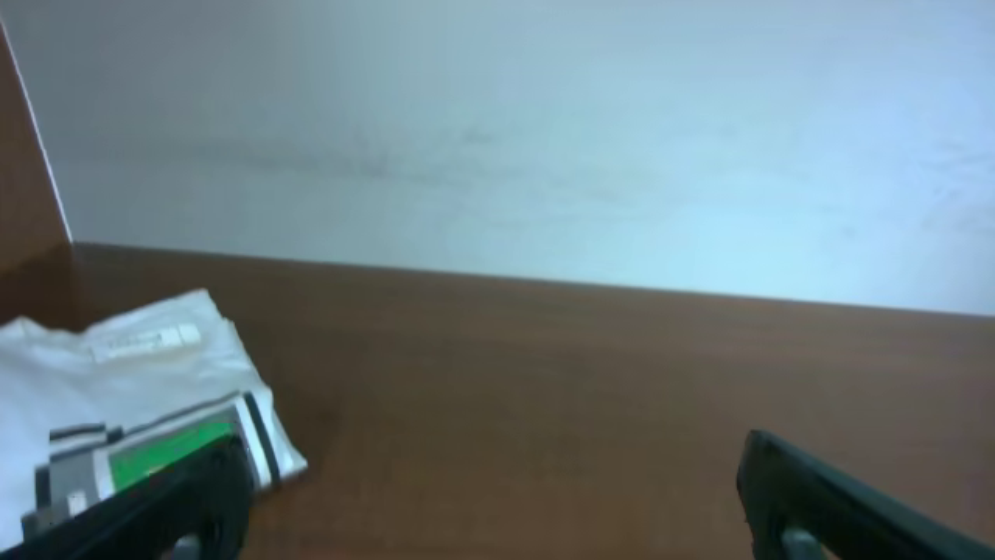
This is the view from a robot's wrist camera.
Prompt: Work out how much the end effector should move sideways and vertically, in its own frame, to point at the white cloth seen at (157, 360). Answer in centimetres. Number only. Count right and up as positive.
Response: -25.1, -14.2

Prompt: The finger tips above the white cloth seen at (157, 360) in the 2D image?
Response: no

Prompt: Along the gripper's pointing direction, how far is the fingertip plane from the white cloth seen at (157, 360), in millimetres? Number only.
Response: 233

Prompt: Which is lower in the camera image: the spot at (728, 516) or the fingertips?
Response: the spot at (728, 516)

